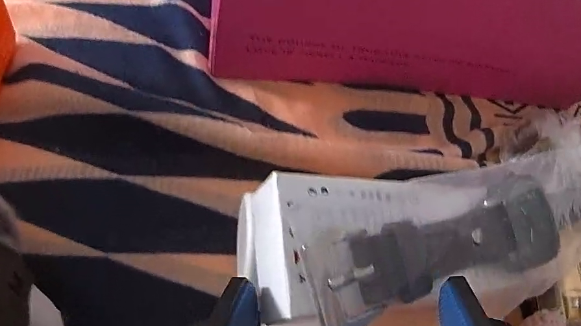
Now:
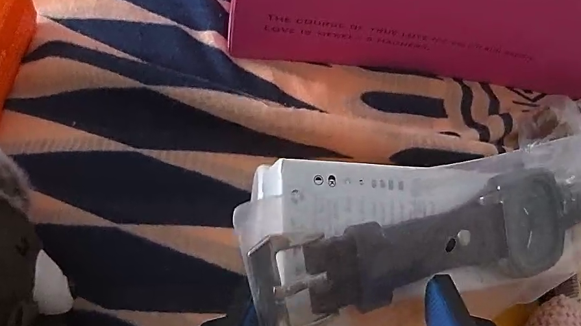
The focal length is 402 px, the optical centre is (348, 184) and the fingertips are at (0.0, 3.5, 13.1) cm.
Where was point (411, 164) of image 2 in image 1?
[397, 179]
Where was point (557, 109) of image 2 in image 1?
[538, 123]
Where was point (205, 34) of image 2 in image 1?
[186, 54]
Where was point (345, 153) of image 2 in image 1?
[331, 174]
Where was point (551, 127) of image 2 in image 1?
[532, 142]
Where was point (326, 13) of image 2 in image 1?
[308, 33]
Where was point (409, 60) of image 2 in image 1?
[392, 76]
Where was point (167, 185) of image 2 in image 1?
[154, 211]
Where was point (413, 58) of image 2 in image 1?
[396, 74]
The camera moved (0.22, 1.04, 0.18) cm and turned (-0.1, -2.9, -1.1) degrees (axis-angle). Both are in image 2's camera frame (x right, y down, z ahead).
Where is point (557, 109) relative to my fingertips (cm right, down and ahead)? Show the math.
Match in image 1: (538, 123)
Lens distortion: too large to triangulate
Estimated depth ≈ 22.6 cm
Right of the camera ≈ 13.2 cm
Down from the camera ≈ -4.8 cm
Offset = (right, down, depth) - fingertips = (13.2, -4.8, 22.6) - (0.0, 3.5, 13.1) = (13.2, -8.3, 9.5) cm
Would closing now pinch that exact spot? no
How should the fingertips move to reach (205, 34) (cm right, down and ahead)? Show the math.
Match in image 1: (186, 54)
Lens distortion: too large to triangulate
Estimated depth ≈ 21.4 cm
Right of the camera ≈ -8.4 cm
Down from the camera ≈ -8.8 cm
Offset = (right, down, depth) - fingertips = (-8.4, -8.8, 21.4) - (0.0, 3.5, 13.1) = (-8.4, -12.3, 8.3) cm
Would closing now pinch that exact spot? no
